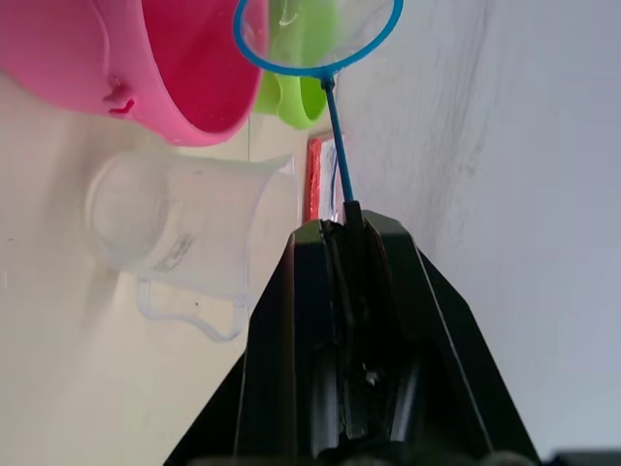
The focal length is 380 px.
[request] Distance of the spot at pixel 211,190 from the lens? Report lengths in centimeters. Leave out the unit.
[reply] 20.8
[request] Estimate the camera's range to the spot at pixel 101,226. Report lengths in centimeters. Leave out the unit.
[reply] 23.1
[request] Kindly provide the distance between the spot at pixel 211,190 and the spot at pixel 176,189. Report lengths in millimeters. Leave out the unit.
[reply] 21
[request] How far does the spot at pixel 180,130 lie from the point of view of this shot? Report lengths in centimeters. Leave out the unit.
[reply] 16.1
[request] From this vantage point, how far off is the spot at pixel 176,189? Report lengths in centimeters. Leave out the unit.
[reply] 21.1
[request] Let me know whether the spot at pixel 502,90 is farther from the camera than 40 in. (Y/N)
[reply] N
